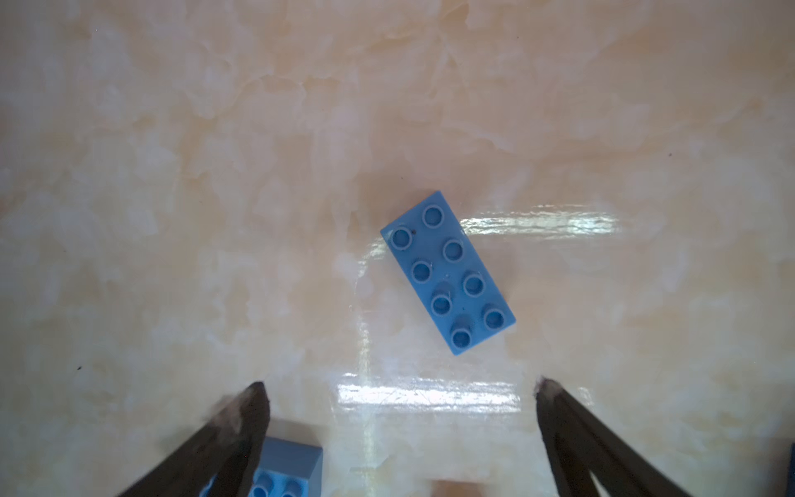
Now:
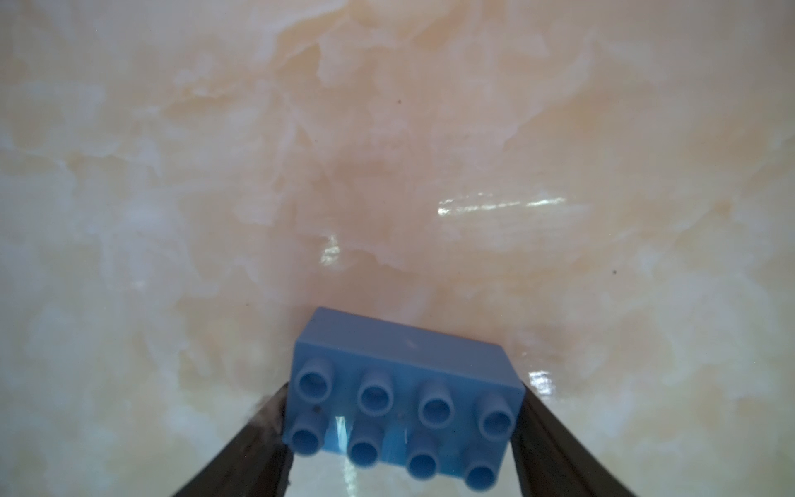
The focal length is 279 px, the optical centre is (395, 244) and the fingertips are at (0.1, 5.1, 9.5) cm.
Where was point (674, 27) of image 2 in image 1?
out of view
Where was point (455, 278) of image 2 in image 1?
[549, 159]
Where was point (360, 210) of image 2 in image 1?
[485, 110]
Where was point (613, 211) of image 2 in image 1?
[668, 108]
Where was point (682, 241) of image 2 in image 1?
[723, 130]
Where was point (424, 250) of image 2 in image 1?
[528, 138]
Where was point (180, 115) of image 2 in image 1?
[376, 51]
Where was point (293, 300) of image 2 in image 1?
[433, 175]
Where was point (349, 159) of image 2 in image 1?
[480, 76]
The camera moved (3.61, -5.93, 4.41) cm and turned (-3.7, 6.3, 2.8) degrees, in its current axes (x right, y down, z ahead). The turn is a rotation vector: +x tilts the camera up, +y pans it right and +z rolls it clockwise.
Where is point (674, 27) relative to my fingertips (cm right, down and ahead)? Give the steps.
Match in image 1: out of view, so can't triangulate
Depth ≈ 7.7 cm
Right of the camera ≈ 7.7 cm
Down from the camera ≈ -5.6 cm
Offset = (right, down, depth) - fingertips = (7.7, -5.6, 7.7) - (0.1, 5.1, 9.5) = (7.6, -10.7, -1.8) cm
Would the fingertips close on that exact spot? no
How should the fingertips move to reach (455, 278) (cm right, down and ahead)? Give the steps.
Match in image 1: (549, 159)
Lens distortion: small, but non-square pixels can throw off triangulation
Depth ≈ 9.0 cm
Right of the camera = (x - centre x) × depth / focal length = (455 - 395) × 9.0 / 279 = 1.9 cm
Down from the camera = (y - centre y) × depth / focal length = (278 - 244) × 9.0 / 279 = 1.1 cm
Offset = (right, down, depth) - fingertips = (1.9, 1.1, 9.0) - (0.1, 5.1, 9.5) = (1.8, -4.0, -0.5) cm
Would the fingertips close on that exact spot? no
